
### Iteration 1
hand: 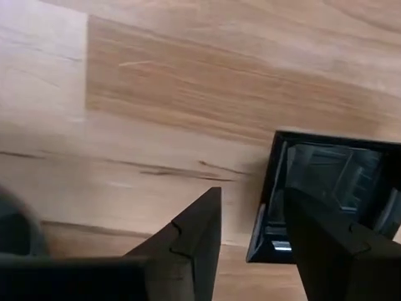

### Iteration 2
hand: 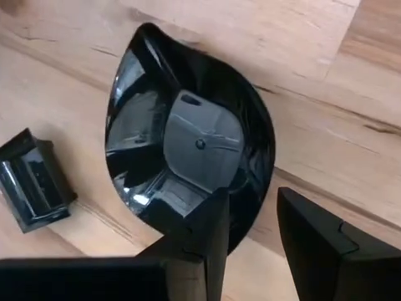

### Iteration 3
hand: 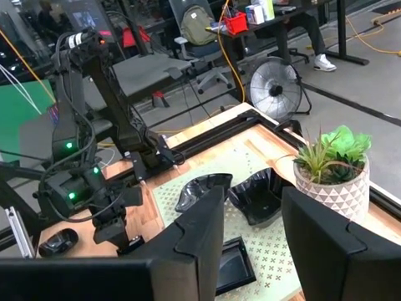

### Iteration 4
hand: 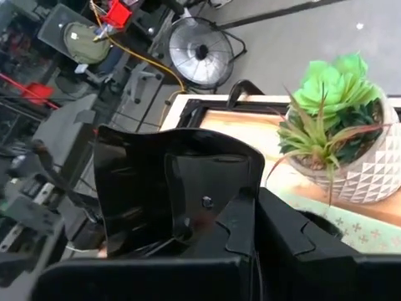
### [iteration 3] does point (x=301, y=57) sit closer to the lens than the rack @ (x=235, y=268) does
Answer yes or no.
no

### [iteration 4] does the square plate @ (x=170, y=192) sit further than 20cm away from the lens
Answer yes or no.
no

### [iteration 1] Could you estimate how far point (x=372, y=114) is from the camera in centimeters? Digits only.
10

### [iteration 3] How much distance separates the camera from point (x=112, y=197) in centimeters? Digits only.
59

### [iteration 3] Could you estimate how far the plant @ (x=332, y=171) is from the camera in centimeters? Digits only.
43

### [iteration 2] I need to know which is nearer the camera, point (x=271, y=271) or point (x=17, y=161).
point (x=271, y=271)

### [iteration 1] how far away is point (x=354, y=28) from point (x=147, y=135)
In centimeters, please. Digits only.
8

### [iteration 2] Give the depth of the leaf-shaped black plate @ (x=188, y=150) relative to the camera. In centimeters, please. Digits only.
12

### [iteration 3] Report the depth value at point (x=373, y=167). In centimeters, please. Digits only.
163

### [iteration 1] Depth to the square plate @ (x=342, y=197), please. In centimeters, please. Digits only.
12

